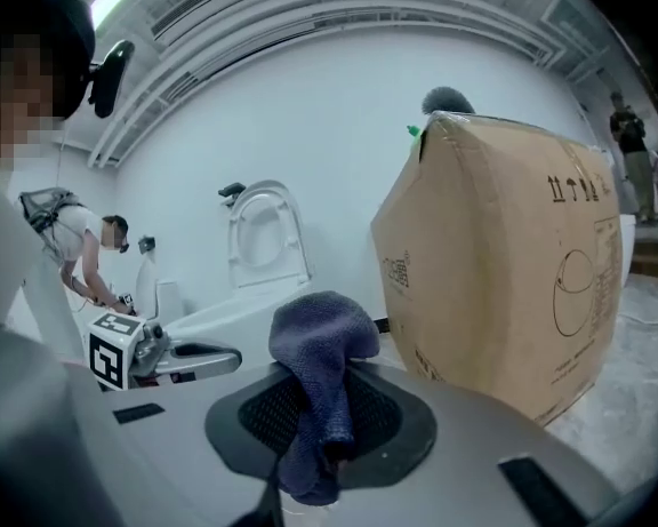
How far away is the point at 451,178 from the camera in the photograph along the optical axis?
17.5cm

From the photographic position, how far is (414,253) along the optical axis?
0.35 metres

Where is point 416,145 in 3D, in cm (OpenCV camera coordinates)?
(13.5, -18.4, 22.5)

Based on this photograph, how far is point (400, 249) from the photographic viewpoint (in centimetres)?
43.6

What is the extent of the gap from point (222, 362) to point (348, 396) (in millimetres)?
169

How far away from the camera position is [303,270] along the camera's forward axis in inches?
27.33

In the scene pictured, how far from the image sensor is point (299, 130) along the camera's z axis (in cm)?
96.5

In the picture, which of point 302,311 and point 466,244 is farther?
point 466,244

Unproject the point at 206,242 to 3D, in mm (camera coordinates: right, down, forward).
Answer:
(-883, -157, 1088)

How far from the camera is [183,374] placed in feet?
0.45

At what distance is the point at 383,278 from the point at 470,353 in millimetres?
697

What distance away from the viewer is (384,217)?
0.54 metres

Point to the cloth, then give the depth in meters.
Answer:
(319, 350), 0.080 meters

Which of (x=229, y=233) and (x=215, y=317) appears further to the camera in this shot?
(x=229, y=233)

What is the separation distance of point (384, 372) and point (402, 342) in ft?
2.11

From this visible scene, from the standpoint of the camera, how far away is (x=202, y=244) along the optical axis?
1.09m

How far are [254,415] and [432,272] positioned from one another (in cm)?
31.5

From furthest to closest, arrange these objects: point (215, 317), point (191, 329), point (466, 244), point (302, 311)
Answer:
point (215, 317) > point (191, 329) > point (466, 244) > point (302, 311)
